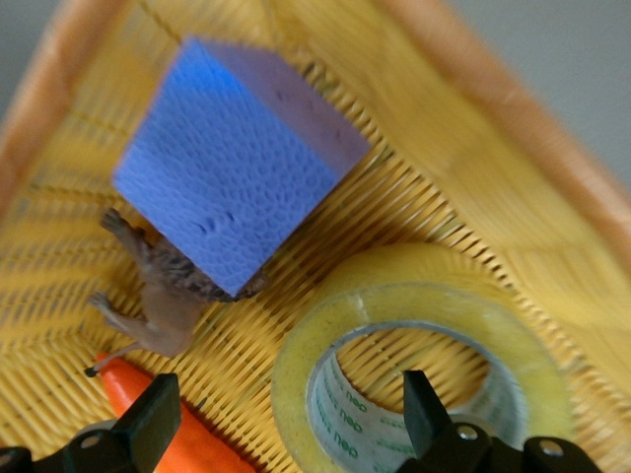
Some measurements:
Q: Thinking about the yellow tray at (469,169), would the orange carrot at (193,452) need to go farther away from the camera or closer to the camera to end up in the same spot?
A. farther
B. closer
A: B
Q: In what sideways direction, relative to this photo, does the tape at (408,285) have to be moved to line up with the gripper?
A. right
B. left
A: B
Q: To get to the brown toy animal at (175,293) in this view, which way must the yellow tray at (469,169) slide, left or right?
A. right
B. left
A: B
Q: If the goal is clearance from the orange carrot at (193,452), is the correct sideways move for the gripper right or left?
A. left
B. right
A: B
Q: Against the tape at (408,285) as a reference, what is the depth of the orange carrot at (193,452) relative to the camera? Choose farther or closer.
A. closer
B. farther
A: B
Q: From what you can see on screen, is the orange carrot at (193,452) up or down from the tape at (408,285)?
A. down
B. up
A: A
